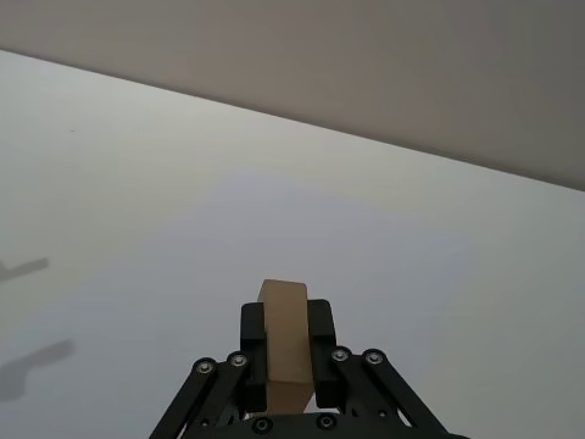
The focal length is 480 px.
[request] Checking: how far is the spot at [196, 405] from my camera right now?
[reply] 0.132 metres
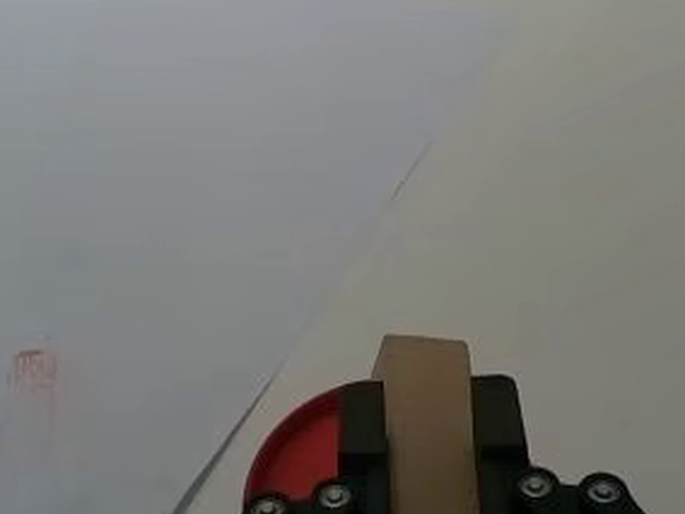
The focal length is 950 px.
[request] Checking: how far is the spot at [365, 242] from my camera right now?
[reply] 0.297 metres
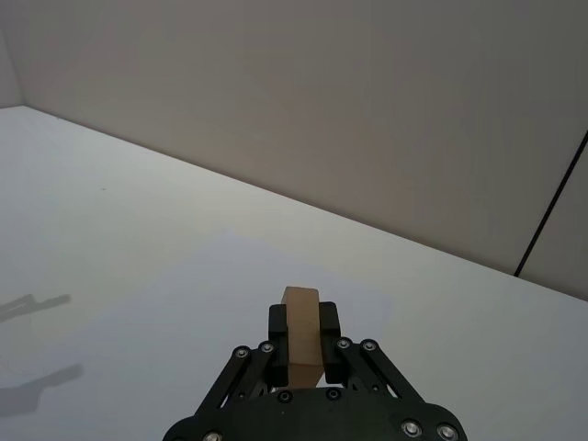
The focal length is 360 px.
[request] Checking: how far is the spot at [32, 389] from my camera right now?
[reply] 0.247 metres
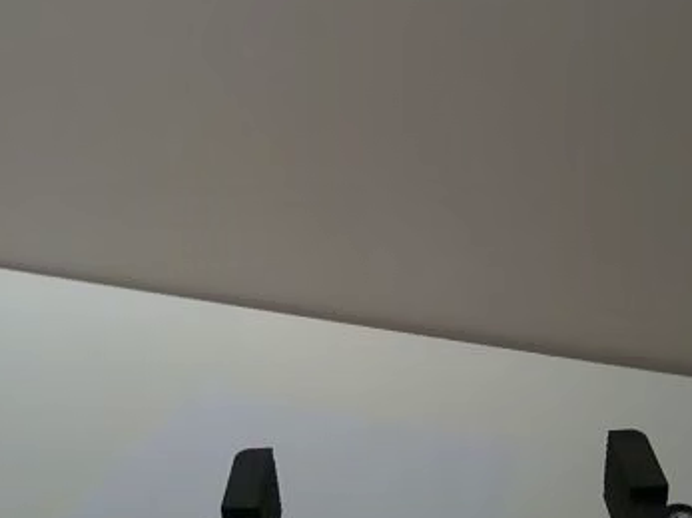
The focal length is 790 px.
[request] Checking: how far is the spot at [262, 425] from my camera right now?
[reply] 0.482 metres
